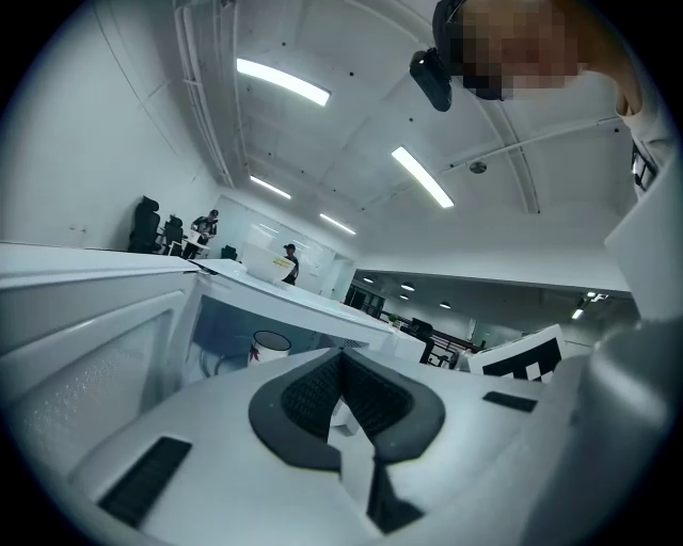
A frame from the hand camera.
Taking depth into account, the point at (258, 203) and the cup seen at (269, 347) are 5.8 metres apart.
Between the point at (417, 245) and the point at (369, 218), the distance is 1.9 metres.
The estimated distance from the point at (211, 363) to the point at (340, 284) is 5.4 metres.
